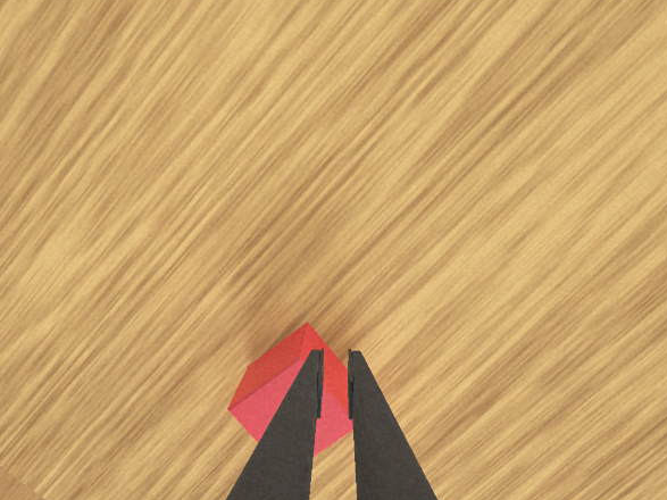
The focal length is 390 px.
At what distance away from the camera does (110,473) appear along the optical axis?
0.721ft

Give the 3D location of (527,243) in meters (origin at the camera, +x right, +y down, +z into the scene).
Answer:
(0.094, -0.003, 0.190)

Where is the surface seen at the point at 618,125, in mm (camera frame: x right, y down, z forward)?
(129, -56, 179)

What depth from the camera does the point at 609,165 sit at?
0.18 m

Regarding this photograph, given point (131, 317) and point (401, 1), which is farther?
point (131, 317)

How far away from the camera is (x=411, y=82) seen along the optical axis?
177 mm

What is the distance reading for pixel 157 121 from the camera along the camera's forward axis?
0.18 meters

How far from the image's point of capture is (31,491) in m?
1.04

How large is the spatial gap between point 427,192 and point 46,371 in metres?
0.22

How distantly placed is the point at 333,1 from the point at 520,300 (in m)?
0.17

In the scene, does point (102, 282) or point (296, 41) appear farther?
point (102, 282)

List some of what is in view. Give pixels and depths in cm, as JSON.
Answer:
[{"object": "block", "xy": [276, 381], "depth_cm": 16.3}]

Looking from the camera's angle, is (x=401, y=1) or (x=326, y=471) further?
(x=326, y=471)

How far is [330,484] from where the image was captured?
0.715 ft

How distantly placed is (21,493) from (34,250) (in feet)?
4.20

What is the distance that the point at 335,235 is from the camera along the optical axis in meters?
0.19

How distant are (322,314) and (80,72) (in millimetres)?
162

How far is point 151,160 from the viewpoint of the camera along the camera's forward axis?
186 mm
